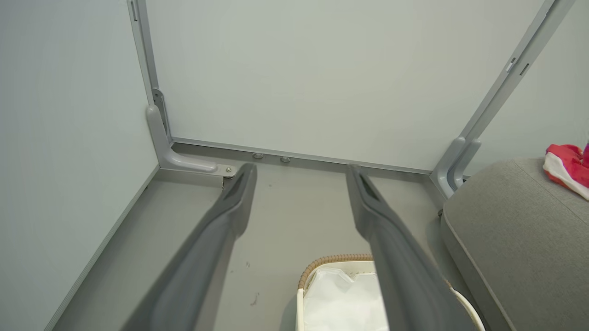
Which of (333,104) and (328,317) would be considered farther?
(333,104)

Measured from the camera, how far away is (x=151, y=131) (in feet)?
1.898

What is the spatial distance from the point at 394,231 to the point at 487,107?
0.879 metres

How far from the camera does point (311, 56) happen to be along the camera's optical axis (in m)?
0.602

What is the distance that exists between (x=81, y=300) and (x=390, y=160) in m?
0.946

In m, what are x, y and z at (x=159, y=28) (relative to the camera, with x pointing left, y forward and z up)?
(0.356, 0.555, 0.377)

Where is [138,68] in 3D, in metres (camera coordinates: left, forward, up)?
(0.361, 0.489, 0.240)

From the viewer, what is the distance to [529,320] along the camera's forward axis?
0.374 meters

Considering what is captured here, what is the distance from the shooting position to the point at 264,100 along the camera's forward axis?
67.8 cm

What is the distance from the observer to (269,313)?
0.478 meters

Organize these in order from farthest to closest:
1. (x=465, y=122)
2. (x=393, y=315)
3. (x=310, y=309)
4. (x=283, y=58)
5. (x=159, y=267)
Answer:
(x=465, y=122) → (x=283, y=58) → (x=159, y=267) → (x=310, y=309) → (x=393, y=315)

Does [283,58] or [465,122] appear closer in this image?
[283,58]

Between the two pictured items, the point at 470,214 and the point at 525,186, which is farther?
the point at 470,214

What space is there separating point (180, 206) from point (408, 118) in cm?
76.5

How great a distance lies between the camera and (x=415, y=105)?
68.9 cm

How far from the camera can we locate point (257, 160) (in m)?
0.869

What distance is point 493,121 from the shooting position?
2.359 feet

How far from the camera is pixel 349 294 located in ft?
1.495

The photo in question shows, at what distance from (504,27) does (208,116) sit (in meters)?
0.872

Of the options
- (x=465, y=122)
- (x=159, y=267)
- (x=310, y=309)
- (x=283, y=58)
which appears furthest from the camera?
(x=465, y=122)

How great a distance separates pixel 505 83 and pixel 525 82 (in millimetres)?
62

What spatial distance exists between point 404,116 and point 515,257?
1.533 feet

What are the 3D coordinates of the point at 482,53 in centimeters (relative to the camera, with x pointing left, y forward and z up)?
(-51.9, 59.0, 33.4)
